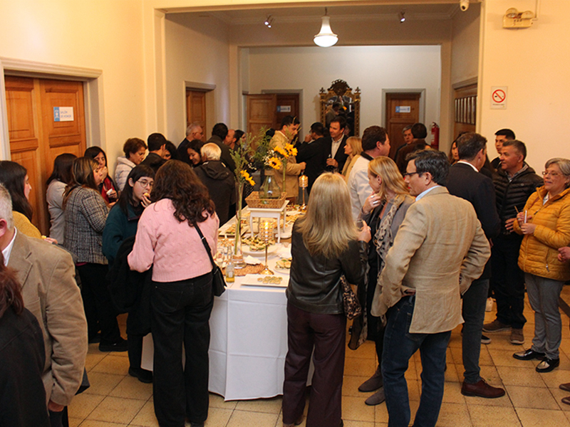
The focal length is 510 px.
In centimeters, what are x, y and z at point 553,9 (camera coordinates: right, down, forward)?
(276, -209, 532)

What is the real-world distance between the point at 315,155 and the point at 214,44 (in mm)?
2913

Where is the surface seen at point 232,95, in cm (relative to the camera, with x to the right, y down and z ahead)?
(-99, -224, 965)

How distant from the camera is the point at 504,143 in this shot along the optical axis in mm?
4125

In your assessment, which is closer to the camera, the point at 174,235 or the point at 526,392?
the point at 174,235

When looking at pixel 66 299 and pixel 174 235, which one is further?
pixel 174 235

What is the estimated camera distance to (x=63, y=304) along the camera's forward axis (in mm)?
1969

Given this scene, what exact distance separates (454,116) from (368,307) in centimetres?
610

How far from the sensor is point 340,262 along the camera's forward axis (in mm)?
2685

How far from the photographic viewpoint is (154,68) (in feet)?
20.5

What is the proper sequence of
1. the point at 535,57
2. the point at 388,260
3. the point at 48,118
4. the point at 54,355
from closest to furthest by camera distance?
1. the point at 54,355
2. the point at 388,260
3. the point at 48,118
4. the point at 535,57

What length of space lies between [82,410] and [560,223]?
3.37m

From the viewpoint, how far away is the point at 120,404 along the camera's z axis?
10.8ft

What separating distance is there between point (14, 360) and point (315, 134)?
654 centimetres

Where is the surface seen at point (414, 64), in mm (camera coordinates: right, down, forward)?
(3065, -3541, 12240)

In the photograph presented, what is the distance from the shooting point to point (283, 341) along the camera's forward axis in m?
3.20

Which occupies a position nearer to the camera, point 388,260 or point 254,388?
point 388,260

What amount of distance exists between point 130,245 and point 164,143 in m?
2.80

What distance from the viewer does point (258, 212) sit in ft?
13.8

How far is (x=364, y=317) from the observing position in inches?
124

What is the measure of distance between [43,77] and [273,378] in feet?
10.8

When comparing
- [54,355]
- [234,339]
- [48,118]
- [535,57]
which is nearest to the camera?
[54,355]

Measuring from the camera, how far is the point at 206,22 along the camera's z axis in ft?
26.4
